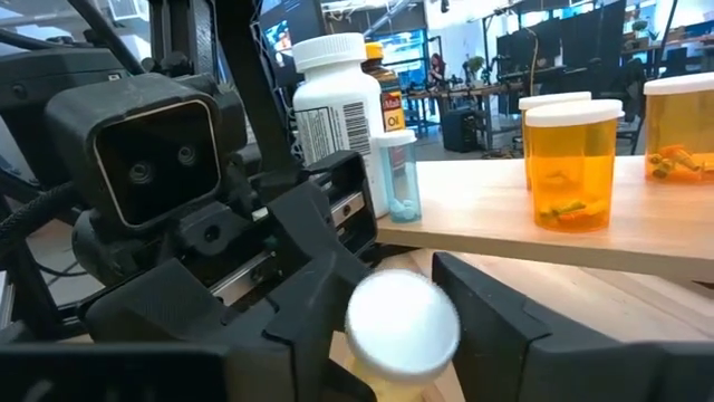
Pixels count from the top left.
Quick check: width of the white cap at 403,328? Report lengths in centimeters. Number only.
2.7
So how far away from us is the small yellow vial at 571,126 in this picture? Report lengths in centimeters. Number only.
18.2
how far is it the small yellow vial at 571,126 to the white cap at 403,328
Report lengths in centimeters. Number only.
15.4
